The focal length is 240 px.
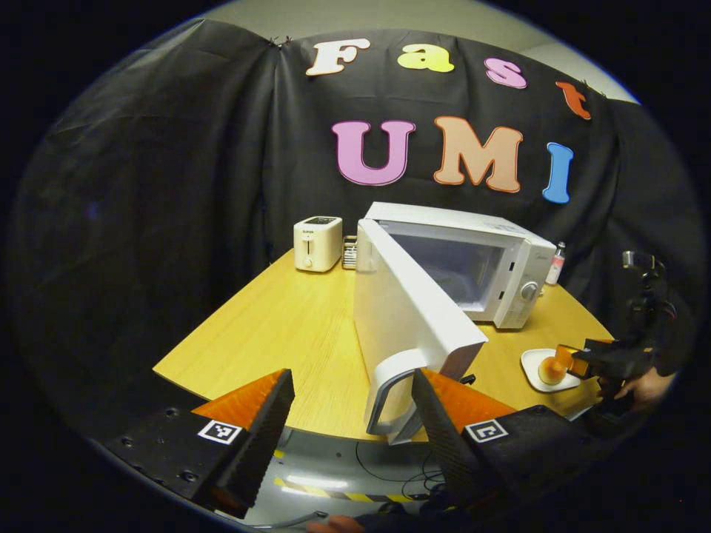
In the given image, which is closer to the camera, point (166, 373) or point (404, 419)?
point (404, 419)

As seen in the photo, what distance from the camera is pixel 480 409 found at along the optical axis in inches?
3.24

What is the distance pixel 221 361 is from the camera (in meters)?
0.34

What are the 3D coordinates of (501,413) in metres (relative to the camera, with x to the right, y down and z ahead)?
(0.069, 0.078, 0.074)

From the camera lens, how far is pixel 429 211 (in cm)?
55.8

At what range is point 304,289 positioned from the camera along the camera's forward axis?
0.62 m

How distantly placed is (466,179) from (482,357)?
2.258ft

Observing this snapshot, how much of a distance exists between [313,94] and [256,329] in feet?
3.24

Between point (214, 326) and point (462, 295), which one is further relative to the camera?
point (462, 295)

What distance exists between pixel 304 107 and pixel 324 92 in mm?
108

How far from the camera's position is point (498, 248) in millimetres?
437

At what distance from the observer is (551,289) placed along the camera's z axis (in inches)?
26.20

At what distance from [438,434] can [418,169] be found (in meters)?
0.88

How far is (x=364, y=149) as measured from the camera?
78.5cm

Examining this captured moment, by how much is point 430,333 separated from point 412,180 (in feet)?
2.59

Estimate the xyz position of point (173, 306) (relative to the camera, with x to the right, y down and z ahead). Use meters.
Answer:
(-0.527, 0.128, 0.530)

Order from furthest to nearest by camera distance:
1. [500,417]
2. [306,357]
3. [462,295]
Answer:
[462,295]
[306,357]
[500,417]

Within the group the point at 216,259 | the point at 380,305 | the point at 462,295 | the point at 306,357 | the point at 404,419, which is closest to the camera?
the point at 404,419

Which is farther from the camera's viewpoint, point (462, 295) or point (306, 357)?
point (462, 295)

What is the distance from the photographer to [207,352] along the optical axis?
0.36 meters

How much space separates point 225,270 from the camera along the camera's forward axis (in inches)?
30.31

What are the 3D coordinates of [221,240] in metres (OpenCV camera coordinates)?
(-0.474, -0.105, 0.743)

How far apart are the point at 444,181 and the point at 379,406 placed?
0.84m
